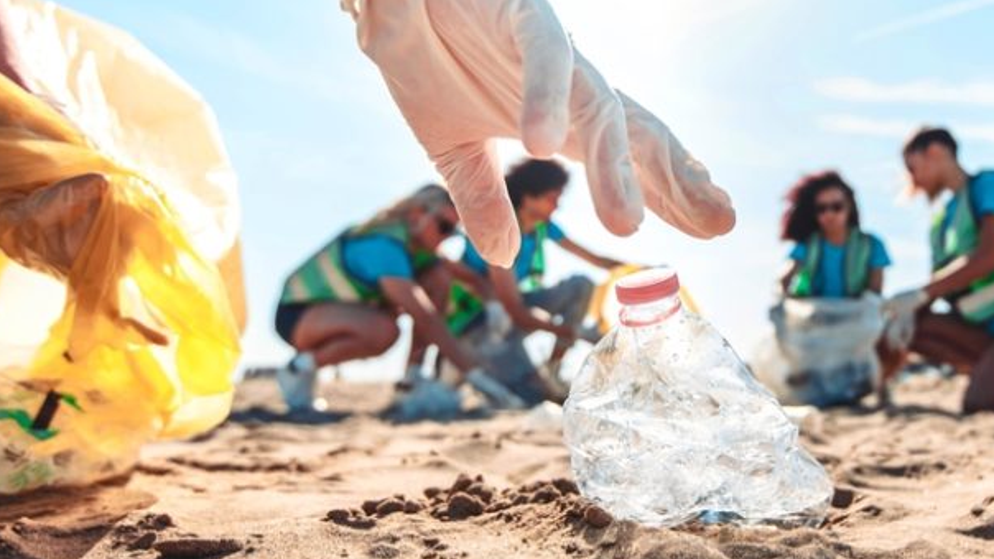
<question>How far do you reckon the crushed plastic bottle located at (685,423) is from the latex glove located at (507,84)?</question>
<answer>0.162m.</answer>
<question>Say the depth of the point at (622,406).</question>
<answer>0.472m.</answer>
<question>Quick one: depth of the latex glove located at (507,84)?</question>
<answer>0.478m.</answer>
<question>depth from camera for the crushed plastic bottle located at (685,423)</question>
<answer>0.466m.</answer>
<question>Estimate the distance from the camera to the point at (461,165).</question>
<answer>0.506m.</answer>
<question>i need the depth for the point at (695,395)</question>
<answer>0.469m.</answer>
